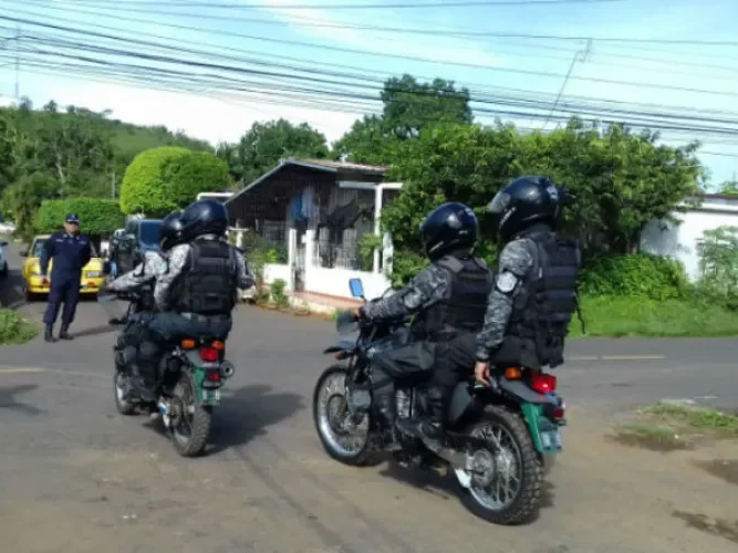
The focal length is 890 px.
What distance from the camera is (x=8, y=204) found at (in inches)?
1981

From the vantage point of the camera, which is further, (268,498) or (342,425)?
(342,425)

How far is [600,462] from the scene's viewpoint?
279 inches

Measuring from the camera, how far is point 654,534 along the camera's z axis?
5356 millimetres

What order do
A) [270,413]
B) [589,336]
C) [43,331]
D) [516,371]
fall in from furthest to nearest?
[589,336]
[43,331]
[270,413]
[516,371]

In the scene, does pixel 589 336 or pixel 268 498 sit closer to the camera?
pixel 268 498

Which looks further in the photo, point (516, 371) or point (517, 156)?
point (517, 156)

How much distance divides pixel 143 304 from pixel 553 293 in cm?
352

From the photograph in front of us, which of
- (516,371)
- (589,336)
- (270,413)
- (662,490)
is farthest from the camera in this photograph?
(589,336)

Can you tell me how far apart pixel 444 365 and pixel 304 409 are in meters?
3.25

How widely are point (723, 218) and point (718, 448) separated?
17.7 metres

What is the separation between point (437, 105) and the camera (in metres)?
49.9

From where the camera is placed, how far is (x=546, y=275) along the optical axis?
17.3 feet

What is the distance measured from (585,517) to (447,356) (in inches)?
52.3

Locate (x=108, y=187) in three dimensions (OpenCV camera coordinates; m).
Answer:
(-17.38, -5.96, 58.86)

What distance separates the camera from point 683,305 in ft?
70.0

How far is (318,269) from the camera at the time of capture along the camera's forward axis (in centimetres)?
2148

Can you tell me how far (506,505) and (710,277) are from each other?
19357mm

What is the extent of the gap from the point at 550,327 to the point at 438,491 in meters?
1.46

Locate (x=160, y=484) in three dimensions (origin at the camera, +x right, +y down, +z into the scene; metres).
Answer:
(-1.37, 1.38, 5.82)

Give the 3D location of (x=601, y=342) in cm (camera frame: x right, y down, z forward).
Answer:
(425, 120, 1649)

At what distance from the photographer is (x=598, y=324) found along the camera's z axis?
18588 mm

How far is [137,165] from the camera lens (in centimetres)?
3660
